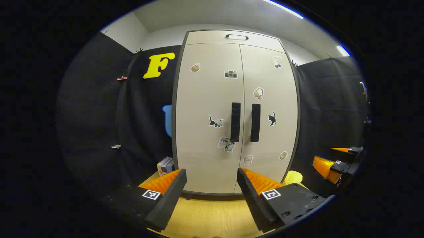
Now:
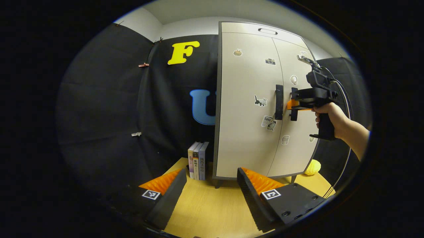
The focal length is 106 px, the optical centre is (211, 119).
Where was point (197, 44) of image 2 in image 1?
[172, 56]
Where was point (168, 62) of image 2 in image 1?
[144, 76]
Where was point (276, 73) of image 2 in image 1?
[236, 88]
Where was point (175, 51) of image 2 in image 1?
[151, 64]
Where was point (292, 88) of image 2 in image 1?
[254, 105]
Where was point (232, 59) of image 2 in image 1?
[189, 75]
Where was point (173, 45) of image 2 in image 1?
[150, 57]
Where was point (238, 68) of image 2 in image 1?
[193, 86]
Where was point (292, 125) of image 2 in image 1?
[256, 145]
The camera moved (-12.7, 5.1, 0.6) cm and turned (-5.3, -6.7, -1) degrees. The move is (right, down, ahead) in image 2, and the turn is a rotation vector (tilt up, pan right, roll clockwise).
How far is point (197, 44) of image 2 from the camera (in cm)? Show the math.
In image 1: (172, 56)
Lens distortion: too large to triangulate
Estimated depth ≈ 72.4 cm
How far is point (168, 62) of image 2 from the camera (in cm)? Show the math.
In image 1: (144, 76)
Lens distortion: too large to triangulate
Estimated depth ≈ 76.7 cm
